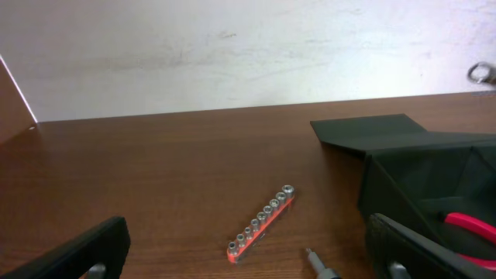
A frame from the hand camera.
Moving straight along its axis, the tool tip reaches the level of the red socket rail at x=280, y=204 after 18.0 centimeters.
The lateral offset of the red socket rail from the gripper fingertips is 4.1 centimeters to the right.
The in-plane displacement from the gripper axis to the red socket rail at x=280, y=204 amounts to 4.1 centimeters to the right and 14.1 centimeters down.
